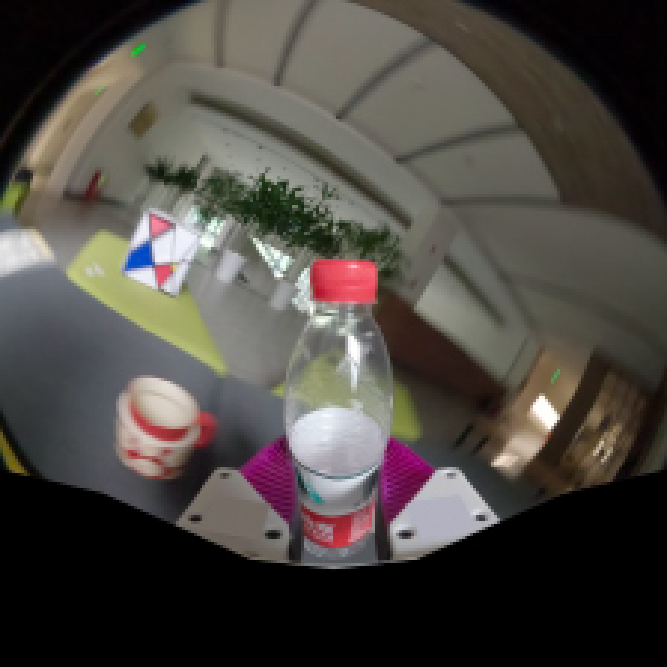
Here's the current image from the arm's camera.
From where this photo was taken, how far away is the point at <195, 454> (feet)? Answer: 0.9
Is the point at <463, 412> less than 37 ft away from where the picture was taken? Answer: yes
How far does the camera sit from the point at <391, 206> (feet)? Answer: 17.1
